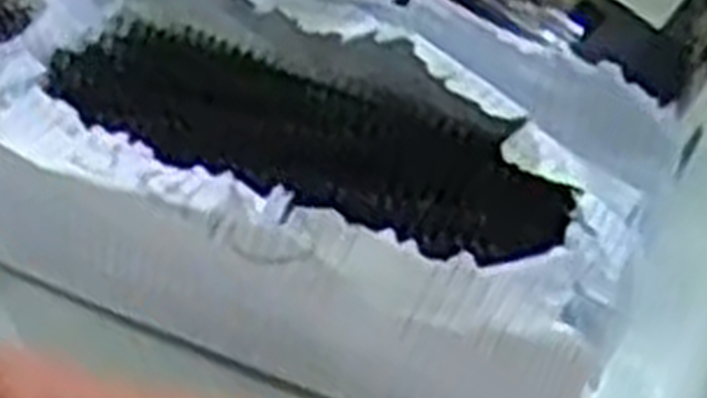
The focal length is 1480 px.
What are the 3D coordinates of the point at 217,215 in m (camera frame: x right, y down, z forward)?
(-0.048, 0.006, 0.517)

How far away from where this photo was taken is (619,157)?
60.1 cm

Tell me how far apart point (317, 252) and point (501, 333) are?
67 millimetres

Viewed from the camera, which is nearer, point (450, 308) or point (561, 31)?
point (450, 308)

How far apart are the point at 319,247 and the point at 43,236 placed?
0.431 feet

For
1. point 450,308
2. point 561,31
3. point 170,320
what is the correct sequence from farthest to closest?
point 561,31, point 170,320, point 450,308

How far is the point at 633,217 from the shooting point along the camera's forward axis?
0.58 m

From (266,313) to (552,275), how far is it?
0.10m

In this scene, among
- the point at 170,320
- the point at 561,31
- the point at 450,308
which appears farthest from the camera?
the point at 561,31

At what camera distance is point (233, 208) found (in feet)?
1.69

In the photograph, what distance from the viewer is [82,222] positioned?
553 mm

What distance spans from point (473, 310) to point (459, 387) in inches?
1.11

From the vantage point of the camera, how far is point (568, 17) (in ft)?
2.23

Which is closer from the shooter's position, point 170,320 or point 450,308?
point 450,308

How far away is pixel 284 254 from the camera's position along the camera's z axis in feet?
1.66

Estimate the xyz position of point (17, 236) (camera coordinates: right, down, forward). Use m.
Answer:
(-0.134, 0.015, 0.581)

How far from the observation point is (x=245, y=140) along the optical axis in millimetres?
581

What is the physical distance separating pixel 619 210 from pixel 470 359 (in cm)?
10.8

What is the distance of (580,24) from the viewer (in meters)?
0.68

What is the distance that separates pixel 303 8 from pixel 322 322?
0.16 meters

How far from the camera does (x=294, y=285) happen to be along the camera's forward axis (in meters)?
0.51

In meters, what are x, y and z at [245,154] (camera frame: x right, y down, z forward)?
(-0.043, -0.017, 0.583)

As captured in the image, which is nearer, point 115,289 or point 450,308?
point 450,308
